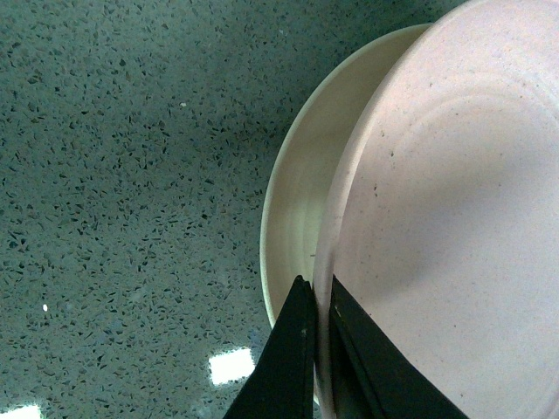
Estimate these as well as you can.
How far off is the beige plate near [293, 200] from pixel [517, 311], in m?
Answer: 0.115 m
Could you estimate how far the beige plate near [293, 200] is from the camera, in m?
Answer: 0.164 m
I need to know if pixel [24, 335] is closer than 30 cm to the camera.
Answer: Yes
